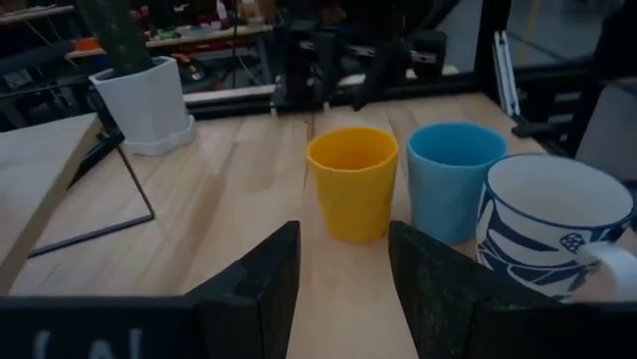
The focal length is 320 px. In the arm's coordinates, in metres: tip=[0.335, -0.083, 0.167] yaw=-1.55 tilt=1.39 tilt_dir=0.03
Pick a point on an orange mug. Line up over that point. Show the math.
Orange mug: pixel (352, 183)
Going straight down, the gripper lands: below the picture
Offset right in the picture ≈ 0.011 m
Offset up in the picture ≈ 0.161 m
Picture right, in the arm's axes = (cos(yaw), sin(yaw)) = (cos(-1.55), sin(-1.55)) = (0.021, -1.000)
Picture up, in the arm's axes = (-sin(yaw), cos(yaw)) = (1.000, 0.021)
Move = offset right × picture right + offset up × picture up = 0.011 × (0.021, -1.000) + 0.161 × (1.000, 0.021) = (0.161, -0.008) m
New position = tip + move = (0.335, -0.083) + (0.161, -0.008) = (0.496, -0.091) m
Distance to move = √(0.161² + (-0.008)²) = 0.161 m
Lined up to begin with (within 0.02 m)? 0.161 ≥ 0.02, so no
